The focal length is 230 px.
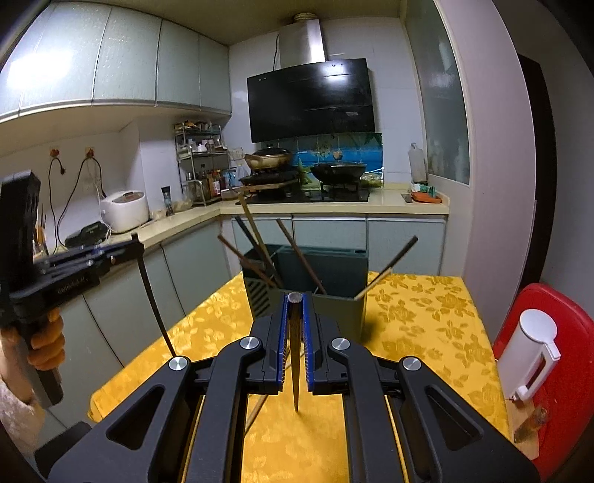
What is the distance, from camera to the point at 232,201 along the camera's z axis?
1.432 meters

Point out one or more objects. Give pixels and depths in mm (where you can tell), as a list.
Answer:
- pale wooden chopstick (256, 411): 258 mm
- dark green utensil holder (334, 267): 366 mm
- red stool (557, 334)
- white container (531, 353)

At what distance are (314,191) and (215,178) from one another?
2.371 ft

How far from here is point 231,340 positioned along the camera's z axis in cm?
41.5

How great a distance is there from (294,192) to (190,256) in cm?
73.9

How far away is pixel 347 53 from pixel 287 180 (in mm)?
1054

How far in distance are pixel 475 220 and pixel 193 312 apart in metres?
0.906

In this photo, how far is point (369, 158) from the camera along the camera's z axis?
140.9 cm

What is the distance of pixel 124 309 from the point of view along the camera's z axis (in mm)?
686

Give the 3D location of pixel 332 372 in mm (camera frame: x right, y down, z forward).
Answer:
(13, 43, 67)

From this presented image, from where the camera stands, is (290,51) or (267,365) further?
(290,51)

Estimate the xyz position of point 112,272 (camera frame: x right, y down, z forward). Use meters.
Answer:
(-0.677, 0.108, 0.645)

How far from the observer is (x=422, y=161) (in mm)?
1195

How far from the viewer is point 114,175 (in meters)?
1.106

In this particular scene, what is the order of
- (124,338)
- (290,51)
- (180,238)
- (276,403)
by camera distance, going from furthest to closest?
(290,51), (180,238), (124,338), (276,403)

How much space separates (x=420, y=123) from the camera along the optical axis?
3.926 ft

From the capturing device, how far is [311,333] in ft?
0.279

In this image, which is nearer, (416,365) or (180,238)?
(416,365)
